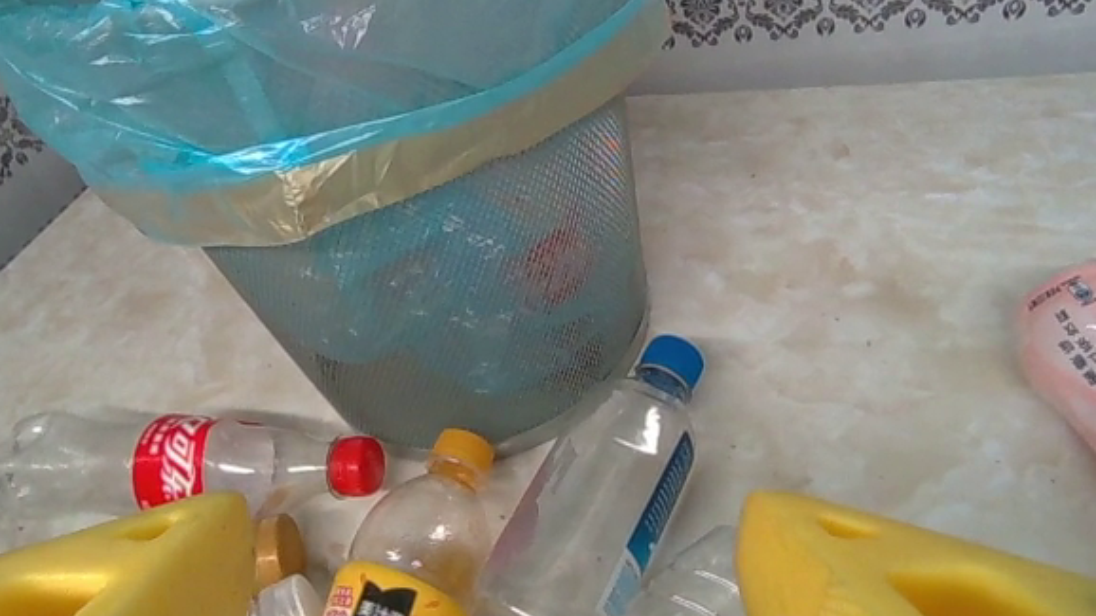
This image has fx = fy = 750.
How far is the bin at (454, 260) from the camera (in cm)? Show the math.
Real size ≈ 21.8 cm
Opposite edges: (159, 240), (667, 32)
Size in the image = sqrt((667 - 159)^2 + (240 - 32)^2) = 549 px
Depth = focal length * real size / size in the image = 750 * 21.8 / 549 = 29.8 cm
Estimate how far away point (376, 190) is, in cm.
25.8
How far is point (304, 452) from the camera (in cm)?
38.9
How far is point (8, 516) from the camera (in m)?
0.44
